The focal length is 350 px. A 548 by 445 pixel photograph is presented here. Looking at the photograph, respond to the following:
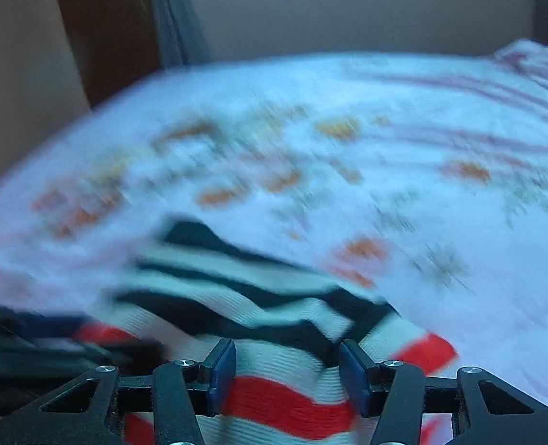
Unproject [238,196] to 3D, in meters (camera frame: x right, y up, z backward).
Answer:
(-0.036, 0.028, -0.373)

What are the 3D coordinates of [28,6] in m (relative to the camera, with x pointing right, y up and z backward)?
(-1.702, 1.566, -1.726)

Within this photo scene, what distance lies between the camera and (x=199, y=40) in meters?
1.76

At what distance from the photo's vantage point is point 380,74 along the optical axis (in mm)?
703

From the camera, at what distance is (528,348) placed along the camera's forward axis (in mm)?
170

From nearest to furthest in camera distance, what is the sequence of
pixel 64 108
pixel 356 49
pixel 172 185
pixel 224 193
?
pixel 224 193
pixel 172 185
pixel 356 49
pixel 64 108

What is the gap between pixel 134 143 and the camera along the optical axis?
617mm

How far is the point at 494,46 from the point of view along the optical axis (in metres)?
1.27

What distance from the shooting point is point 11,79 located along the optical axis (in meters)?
1.79

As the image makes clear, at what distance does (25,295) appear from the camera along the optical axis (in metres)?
0.32

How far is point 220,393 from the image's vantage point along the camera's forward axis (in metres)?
0.10

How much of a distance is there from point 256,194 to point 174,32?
1.69 meters

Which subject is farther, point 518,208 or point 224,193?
point 224,193

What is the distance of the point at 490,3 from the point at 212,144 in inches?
59.79

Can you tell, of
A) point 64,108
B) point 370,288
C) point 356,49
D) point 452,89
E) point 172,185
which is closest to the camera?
point 370,288

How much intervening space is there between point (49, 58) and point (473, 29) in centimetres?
259.3

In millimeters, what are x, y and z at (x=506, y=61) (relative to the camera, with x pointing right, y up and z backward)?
(598, 443, -731)

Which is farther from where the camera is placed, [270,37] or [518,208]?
[270,37]

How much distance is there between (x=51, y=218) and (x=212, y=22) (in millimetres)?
1654

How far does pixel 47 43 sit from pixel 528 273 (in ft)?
9.34

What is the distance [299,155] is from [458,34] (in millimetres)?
1425

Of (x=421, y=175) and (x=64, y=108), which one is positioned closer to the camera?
(x=421, y=175)

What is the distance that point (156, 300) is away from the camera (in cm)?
19.2
